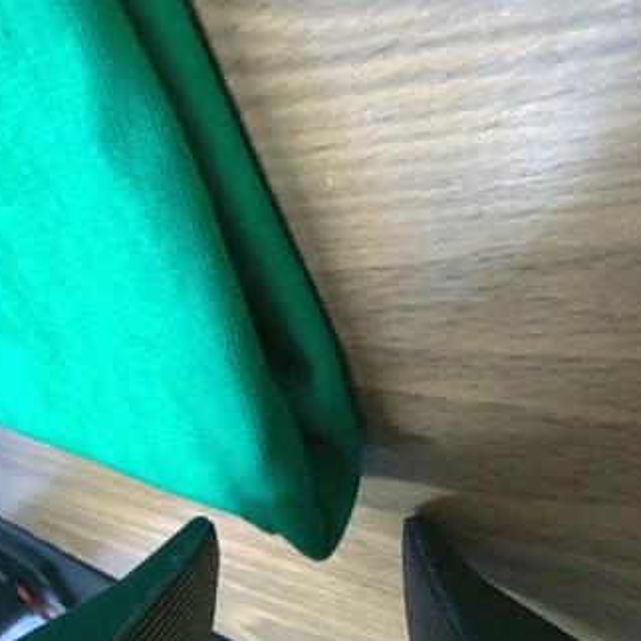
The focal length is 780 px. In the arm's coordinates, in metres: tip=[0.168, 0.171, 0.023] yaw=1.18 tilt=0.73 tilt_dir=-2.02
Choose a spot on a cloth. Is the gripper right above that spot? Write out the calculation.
Cloth: pixel (2, 141)
Where the gripper would land: (357, 490)
Gap right in the picture ≈ -0.062 m
Gap up in the picture ≈ 0.062 m
Picture right, in the arm's axes = (cos(yaw), sin(yaw)) = (cos(1.18), sin(1.18)) = (0.381, 0.925)
Picture up, in the arm's axes = (-sin(yaw), cos(yaw)) = (-0.925, 0.381)
Move = gap right · picture right + gap up · picture up = -0.062 · (0.381, 0.925) + 0.062 · (-0.925, 0.381) = (-0.081, -0.034) m
New position = tip + move = (0.168, 0.171) + (-0.081, -0.034) = (0.087, 0.137) m
Distance to move = √((-0.081)² + (-0.034)²) = 0.088 m
Lined up (within 0.02 m)? 0.088 ≥ 0.02, so no
